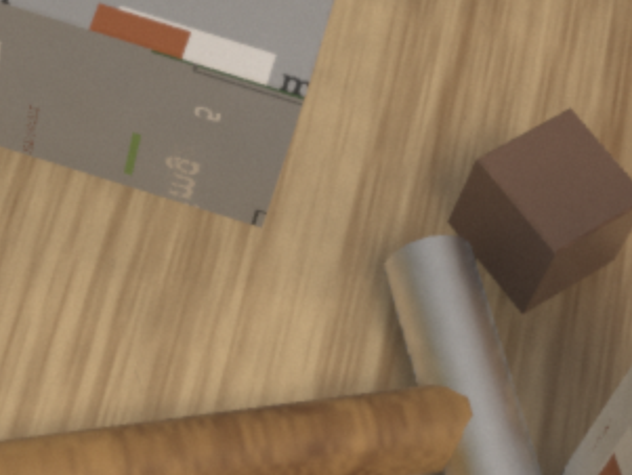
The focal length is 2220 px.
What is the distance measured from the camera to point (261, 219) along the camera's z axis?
2.201 feet

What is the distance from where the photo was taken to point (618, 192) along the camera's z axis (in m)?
0.66

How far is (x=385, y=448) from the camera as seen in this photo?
0.62 meters

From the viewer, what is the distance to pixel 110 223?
666 mm

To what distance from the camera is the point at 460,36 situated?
72.9 centimetres

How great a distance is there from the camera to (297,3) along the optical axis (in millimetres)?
631
